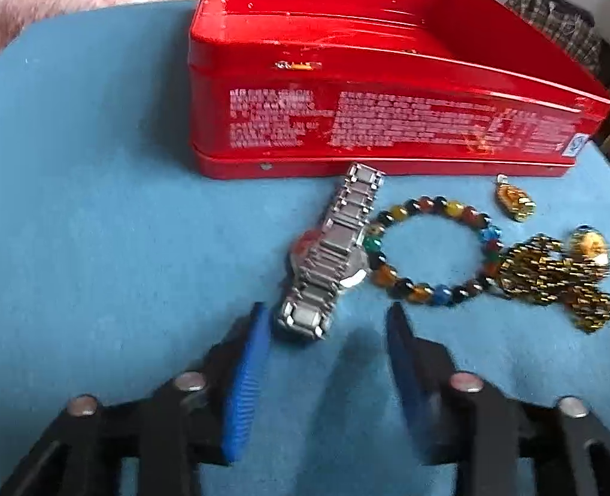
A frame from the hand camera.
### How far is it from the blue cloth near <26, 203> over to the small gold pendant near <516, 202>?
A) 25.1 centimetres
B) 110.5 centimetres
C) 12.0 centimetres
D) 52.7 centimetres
A

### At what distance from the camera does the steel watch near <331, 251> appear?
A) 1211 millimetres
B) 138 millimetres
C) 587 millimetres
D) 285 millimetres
B

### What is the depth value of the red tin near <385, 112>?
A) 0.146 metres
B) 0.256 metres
A

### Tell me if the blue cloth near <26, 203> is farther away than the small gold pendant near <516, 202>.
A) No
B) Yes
A

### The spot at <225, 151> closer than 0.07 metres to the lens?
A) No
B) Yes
A

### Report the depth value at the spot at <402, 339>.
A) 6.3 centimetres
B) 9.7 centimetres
B

